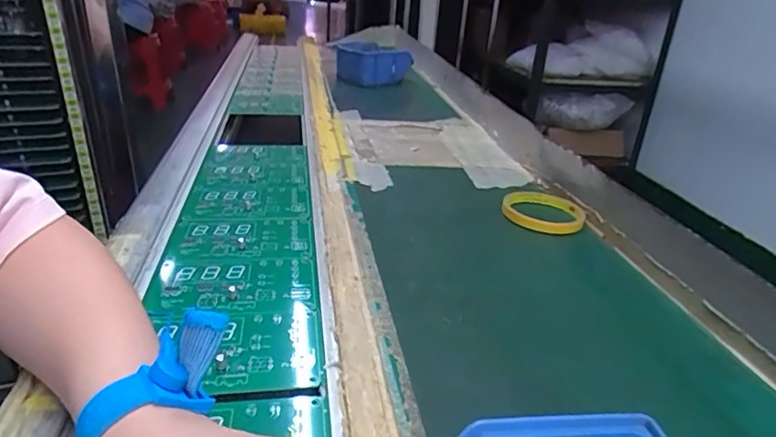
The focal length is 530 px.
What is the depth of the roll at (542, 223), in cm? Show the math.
Opposite edges: (501, 202), (584, 223)
True span ≈ 9.2 cm
Span in the image = √((584 - 501)² + (223 - 202)²) = 86 px
Depth = focal length · true span / span in the image = 530 · 9.2 / 86 = 56.7 cm
